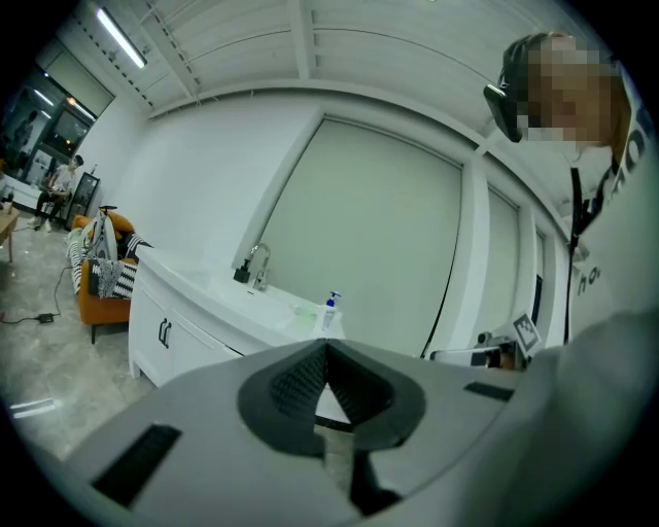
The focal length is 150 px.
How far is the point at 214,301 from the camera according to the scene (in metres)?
0.41

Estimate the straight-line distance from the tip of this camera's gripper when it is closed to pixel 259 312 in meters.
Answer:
0.71

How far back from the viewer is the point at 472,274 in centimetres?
90.4

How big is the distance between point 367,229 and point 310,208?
0.46 metres

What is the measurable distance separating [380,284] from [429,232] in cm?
60.8

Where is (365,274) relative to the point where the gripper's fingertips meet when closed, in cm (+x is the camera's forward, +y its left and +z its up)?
(98.1, -26.2, -2.8)

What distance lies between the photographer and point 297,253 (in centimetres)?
111.3

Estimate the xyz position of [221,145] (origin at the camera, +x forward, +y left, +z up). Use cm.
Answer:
(111.0, 100.9, 112.8)

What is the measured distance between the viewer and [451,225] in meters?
1.13

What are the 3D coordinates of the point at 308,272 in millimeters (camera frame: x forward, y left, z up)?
(1097, 134, -66)

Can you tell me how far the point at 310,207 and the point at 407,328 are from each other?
1.19 m

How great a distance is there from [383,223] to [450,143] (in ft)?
3.74

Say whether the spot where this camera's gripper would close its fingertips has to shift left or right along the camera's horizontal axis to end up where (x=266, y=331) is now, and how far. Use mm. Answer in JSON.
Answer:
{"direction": "left", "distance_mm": 175}

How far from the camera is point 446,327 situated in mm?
939

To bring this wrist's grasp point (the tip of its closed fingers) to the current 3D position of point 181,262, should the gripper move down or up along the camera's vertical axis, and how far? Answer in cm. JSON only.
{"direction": "up", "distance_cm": 5.3}

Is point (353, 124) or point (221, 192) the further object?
point (353, 124)

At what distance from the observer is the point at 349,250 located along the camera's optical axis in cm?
110.9

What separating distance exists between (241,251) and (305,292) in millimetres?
526

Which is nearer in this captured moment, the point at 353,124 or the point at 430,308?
the point at 430,308

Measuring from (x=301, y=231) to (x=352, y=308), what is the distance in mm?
675

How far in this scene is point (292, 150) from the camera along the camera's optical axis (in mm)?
1097

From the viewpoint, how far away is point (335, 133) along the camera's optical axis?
125.7 centimetres

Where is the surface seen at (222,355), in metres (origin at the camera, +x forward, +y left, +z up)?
(0.421, 0.351, -0.313)

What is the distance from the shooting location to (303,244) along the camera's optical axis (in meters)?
1.12
